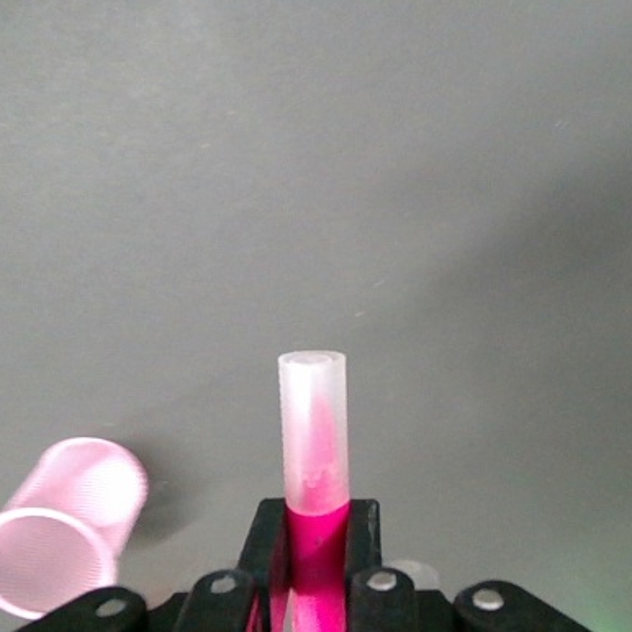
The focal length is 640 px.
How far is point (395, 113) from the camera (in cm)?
41.7
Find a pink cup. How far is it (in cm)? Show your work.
Position in the image: (51, 547)
Edge pixels: (18, 489), (116, 576)
Size in the image = √((116 - 18)² + (576 - 489)²) = 131 px
Real size ≈ 9.2 cm
Depth = focal length · real size / size in the image = 640 · 9.2 / 131 = 44.9 cm
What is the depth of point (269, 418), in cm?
48.9
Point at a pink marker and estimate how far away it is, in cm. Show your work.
Position in the image: (313, 395)
Edge pixels: (291, 532), (347, 530)
Size in the image = √((347 - 291)² + (532 - 530)²) = 56 px
Real size ≈ 1.3 cm
Depth = focal length · real size / size in the image = 640 · 1.3 / 56 = 14.9 cm
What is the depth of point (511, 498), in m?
0.523
